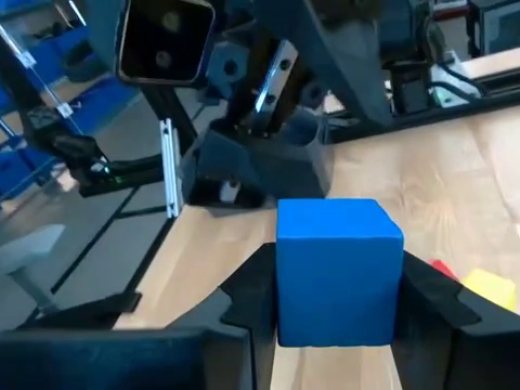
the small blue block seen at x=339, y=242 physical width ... 2.9 centimeters
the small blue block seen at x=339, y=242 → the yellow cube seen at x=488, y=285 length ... 22.3 centimeters
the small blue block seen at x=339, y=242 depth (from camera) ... 7.8 centimeters
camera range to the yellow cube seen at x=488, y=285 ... 25.2 centimeters
